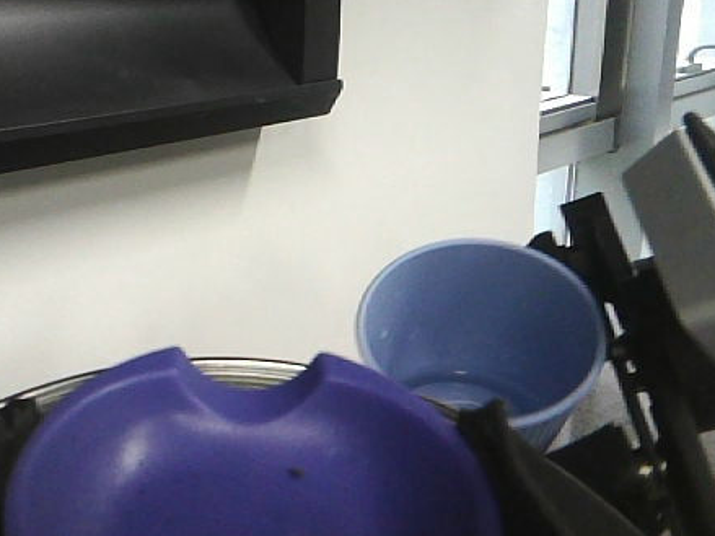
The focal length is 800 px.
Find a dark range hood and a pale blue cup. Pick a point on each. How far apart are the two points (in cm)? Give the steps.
Dark range hood: at (7, 23), depth: about 40.2 cm
Pale blue cup: at (481, 325), depth: about 34.0 cm
Difference in the image plane: about 26.2 cm
Depth difference = 40.2 - 34.0 = 6.2 cm
Distance = sqrt(difference in the image plane^2 + depth difference^2) = sqrt(26.2^2 + 6.2^2) = 26.9 cm
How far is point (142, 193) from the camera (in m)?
0.518
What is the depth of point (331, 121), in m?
0.621
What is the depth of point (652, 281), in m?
0.299
